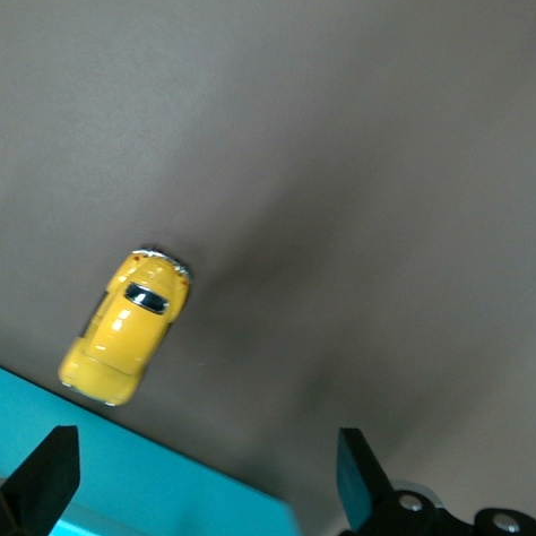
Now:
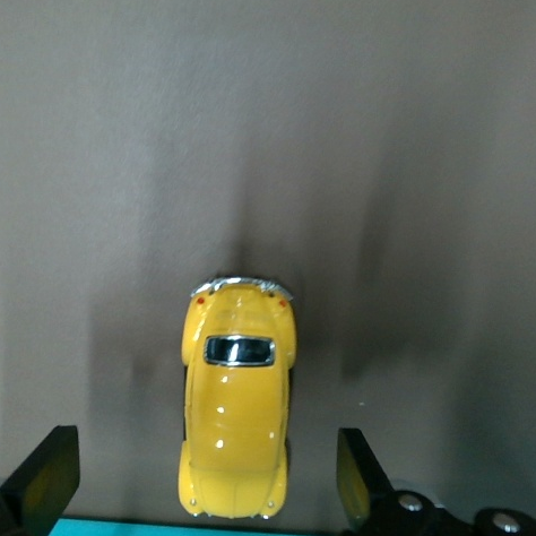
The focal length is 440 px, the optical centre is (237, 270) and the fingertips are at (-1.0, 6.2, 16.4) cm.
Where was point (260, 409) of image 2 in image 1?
[139, 339]
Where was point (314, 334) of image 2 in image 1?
[196, 310]
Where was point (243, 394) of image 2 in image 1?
[134, 324]
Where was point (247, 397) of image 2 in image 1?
[135, 327]
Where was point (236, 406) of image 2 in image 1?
[126, 330]
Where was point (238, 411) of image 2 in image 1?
[126, 333]
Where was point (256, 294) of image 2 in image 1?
[171, 270]
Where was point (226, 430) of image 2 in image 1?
[113, 342]
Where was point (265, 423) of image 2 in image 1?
[138, 349]
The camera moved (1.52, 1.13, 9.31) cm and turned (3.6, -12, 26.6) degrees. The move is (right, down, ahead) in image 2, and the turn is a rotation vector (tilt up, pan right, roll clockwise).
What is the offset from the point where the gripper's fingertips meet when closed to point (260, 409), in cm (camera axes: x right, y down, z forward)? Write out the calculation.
In image 1: (139, 339)
Lens distortion: small, but there's too little parallax to triangulate reliably
Depth ≈ 15.2 cm
Right of the camera = (x - centre x) × depth / focal length = (260 - 237) × 15.2 / 440 = 0.8 cm
Down from the camera = (y - centre y) × depth / focal length = (409 - 270) × 15.2 / 440 = 4.8 cm
Offset = (right, down, depth) - fingertips = (0.8, 4.8, 15.2) - (-1.0, 6.2, 16.4) = (1.8, -1.4, -1.2) cm
Between the fingers? maybe
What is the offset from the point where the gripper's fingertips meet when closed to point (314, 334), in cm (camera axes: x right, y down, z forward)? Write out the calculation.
In image 1: (196, 310)
Lens distortion: small
Corrected for the turn = (196, 310) rotated by (-3.6, 12, -26.6) degrees = (314, 331)
Shift in y = 331 - 334 = -3 px, too small to triangulate
Depth ≈ 18.8 cm
Right of the camera = (x - centre x) × depth / focal length = (314 - 237) × 18.8 / 440 = 3.3 cm
Down from the camera = (y - centre y) × depth / focal length = (334 - 270) × 18.8 / 440 = 2.7 cm
Offset = (right, down, depth) - fingertips = (3.3, 2.7, 18.8) - (-1.0, 6.2, 16.4) = (4.3, -3.5, 2.4) cm
Between the fingers? no
